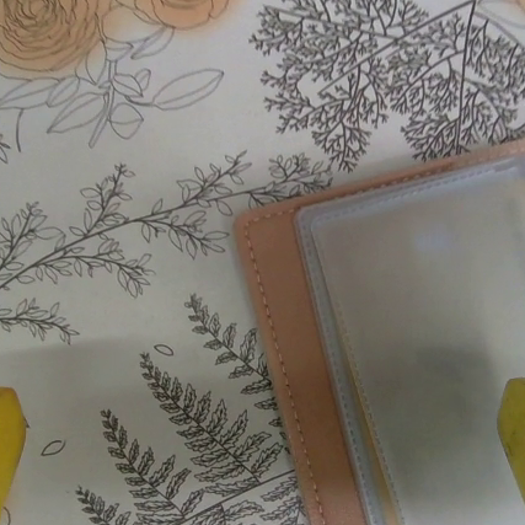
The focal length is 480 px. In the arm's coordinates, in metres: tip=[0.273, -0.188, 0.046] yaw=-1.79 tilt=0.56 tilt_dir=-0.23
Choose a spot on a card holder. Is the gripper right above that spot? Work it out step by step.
Card holder: at (464, 280)
Spot straight below the gripper: (259, 376)
Gap right in the image ≈ 0.054 m
Gap up in the image ≈ 0.023 m
Image right, in the arm's axes = (cos(yaw), sin(yaw)) = (cos(-1.79), sin(-1.79)) = (-0.217, -0.976)
Image up, in the arm's axes = (-sin(yaw), cos(yaw)) = (0.976, -0.217)
Move = gap right * image right + gap up * image up = 0.054 * (-0.217, -0.976) + 0.023 * (0.976, -0.217) = (0.011, -0.058) m
Goal = tip + move = (0.273, -0.188) + (0.011, -0.058) = (0.284, -0.246) m
Length of the move = sqrt(0.011^2 + (-0.058)^2) = 0.059 m
Lined up (within 0.02 m)? 0.059 >= 0.02, so no
